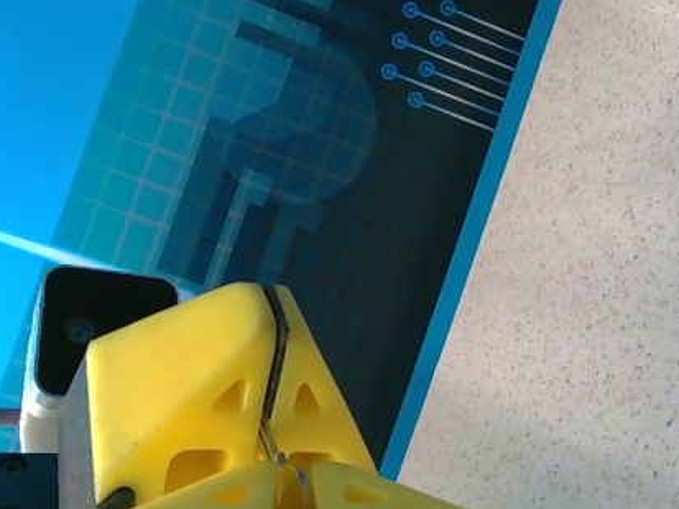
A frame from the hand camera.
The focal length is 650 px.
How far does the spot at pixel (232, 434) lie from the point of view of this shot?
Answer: 0.101 metres from the camera.
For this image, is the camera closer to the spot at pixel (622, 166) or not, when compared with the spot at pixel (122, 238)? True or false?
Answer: True
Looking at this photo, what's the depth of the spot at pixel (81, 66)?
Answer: That's 0.643 metres.
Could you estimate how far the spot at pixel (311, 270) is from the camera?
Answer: It's roughly 0.701 metres from the lens.
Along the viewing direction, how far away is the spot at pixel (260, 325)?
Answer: Looks like 0.100 metres.
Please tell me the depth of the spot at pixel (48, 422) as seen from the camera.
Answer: The camera is 0.175 metres from the spot at pixel (48, 422).
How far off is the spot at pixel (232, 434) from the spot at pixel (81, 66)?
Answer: I'd say 0.637 metres.
